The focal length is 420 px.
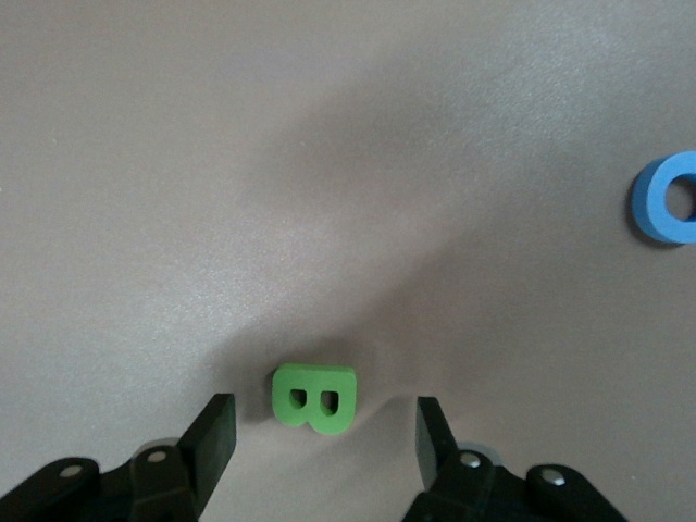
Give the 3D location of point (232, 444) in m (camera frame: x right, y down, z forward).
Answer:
(-0.044, 0.066, 0.155)

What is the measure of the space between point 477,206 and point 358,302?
57 millimetres

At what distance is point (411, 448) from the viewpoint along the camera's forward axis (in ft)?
0.541

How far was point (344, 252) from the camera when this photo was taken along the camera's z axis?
15.8 centimetres

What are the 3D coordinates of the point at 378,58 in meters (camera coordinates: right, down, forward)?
(0.010, -0.075, 0.152)

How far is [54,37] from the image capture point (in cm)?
15.1

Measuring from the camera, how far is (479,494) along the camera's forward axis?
0.096m

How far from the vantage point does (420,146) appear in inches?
6.08

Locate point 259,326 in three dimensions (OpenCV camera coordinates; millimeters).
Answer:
(-35, 23, 161)

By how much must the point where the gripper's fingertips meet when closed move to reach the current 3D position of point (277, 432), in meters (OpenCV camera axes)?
(-0.018, 0.003, 0.000)

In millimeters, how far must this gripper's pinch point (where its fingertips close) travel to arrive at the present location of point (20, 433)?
120

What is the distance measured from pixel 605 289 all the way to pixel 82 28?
0.216 m

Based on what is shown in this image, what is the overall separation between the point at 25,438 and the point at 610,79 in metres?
0.261

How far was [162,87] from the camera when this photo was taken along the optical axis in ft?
0.501

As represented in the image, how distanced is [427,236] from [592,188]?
0.063 m

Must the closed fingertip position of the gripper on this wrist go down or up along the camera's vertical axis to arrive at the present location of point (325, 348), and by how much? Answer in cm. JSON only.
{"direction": "up", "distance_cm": 3.1}

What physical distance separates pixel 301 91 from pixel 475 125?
65mm

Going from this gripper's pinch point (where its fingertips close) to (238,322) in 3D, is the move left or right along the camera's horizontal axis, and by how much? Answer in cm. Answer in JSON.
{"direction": "left", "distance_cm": 3.3}

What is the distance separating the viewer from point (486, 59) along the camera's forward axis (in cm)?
15.1

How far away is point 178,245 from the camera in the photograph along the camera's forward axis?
15.8 centimetres

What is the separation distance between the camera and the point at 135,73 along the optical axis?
6.00 inches

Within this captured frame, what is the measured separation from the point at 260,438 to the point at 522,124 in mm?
155
